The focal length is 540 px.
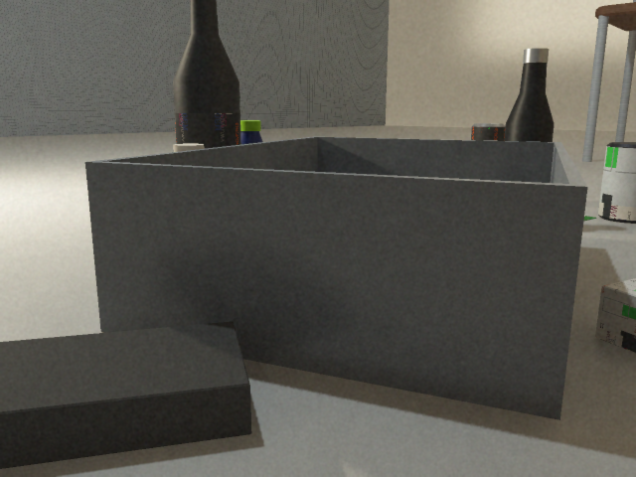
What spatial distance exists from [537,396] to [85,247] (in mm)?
513

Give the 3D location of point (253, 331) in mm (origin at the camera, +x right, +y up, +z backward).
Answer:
(-40, -58, -337)

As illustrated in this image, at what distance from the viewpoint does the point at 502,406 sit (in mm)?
288

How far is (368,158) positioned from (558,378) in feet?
1.50

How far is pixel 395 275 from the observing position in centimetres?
29.5

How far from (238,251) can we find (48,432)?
0.453ft

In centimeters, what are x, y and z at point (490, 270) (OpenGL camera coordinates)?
(8.7, -1.6, -27.5)

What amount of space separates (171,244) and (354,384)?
14.4 cm

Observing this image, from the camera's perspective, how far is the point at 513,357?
280 mm

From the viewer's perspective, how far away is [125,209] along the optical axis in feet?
1.17

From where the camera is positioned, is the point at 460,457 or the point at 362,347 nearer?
the point at 460,457

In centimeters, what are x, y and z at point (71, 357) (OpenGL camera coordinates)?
(-12.9, -6.2, -28.5)

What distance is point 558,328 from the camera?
26.9 centimetres

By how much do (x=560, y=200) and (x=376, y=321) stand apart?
11.5 centimetres

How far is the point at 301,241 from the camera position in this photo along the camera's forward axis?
1.023 feet

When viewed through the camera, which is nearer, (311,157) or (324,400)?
(324,400)

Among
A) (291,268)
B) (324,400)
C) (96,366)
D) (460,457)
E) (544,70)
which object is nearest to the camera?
(460,457)

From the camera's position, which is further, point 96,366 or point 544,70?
point 544,70

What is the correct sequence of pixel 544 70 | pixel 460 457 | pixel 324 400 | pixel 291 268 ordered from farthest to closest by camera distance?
1. pixel 544 70
2. pixel 291 268
3. pixel 324 400
4. pixel 460 457

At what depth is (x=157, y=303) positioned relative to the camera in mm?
362

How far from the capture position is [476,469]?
240mm

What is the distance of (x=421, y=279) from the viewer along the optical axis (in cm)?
29.0

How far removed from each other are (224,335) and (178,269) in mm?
62
